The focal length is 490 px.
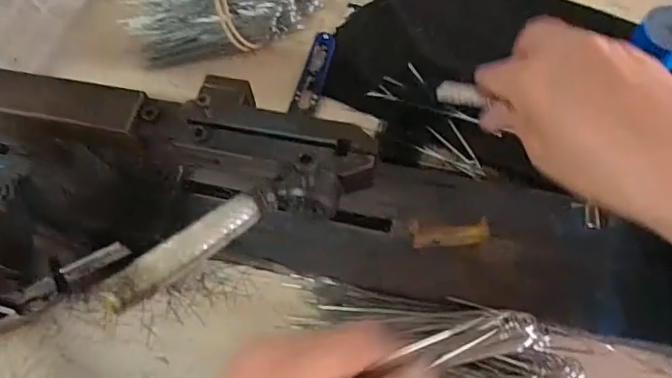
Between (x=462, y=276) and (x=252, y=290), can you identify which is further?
(x=252, y=290)

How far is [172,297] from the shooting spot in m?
0.41

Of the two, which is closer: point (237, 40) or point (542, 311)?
point (542, 311)

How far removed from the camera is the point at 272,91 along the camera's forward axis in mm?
492

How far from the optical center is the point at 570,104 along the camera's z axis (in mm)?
217

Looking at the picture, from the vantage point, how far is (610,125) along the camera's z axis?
21.2cm

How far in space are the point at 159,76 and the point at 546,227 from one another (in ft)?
1.26

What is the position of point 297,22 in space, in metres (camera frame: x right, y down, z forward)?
(-0.039, -0.169, 0.492)

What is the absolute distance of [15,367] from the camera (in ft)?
1.28

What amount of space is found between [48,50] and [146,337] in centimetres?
29.3

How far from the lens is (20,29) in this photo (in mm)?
446

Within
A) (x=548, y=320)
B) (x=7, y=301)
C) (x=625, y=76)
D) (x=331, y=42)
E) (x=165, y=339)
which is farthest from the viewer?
(x=331, y=42)

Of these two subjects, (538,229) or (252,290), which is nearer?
(538,229)

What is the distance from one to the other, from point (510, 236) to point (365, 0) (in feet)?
0.94

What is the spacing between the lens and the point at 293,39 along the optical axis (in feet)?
1.63

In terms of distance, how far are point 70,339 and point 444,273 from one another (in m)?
0.31

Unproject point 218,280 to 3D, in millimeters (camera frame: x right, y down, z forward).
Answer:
(-100, 78, 412)

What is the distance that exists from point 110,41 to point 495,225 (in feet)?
1.37

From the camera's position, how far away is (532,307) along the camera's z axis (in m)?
0.36

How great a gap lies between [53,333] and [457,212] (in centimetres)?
34.2

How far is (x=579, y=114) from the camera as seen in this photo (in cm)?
21.6

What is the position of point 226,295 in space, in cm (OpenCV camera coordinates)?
(-9.2, 8.9, 40.7)

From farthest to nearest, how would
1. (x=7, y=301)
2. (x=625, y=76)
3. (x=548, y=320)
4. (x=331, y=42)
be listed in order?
(x=331, y=42) > (x=548, y=320) > (x=7, y=301) > (x=625, y=76)
